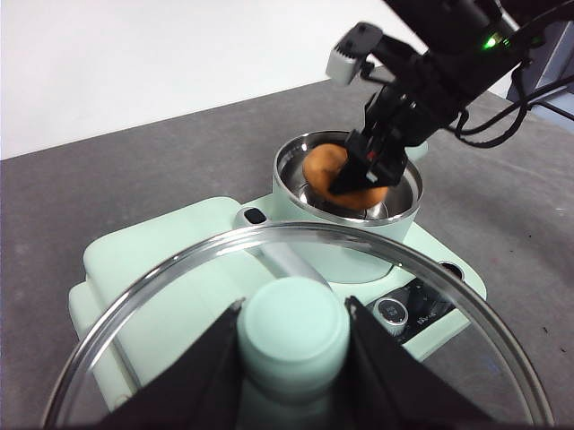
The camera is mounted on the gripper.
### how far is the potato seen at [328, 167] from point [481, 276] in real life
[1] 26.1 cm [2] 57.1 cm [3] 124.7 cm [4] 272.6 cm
1

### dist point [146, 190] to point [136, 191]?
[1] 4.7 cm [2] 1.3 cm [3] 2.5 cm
2

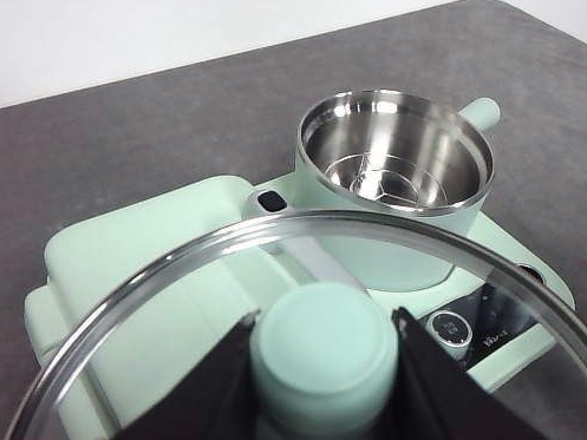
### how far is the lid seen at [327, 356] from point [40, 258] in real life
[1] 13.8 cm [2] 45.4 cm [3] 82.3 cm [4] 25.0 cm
2

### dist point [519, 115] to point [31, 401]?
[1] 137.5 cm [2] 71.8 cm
2

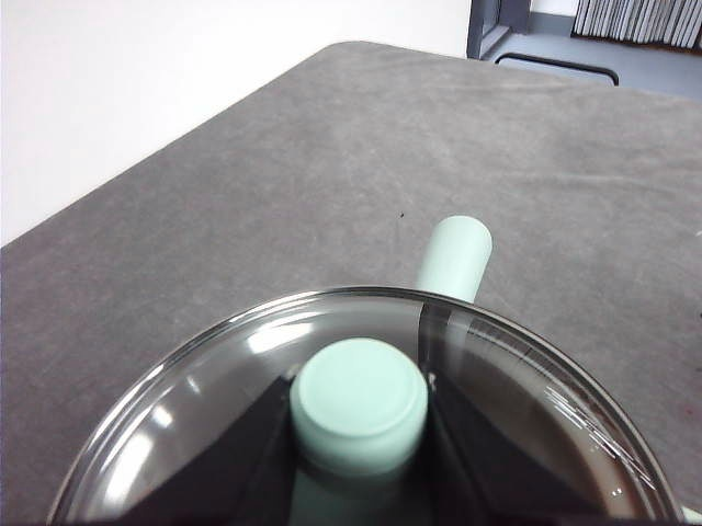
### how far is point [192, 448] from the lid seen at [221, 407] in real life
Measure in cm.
1.5 cm

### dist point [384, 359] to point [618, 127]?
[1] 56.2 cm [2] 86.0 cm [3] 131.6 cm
1

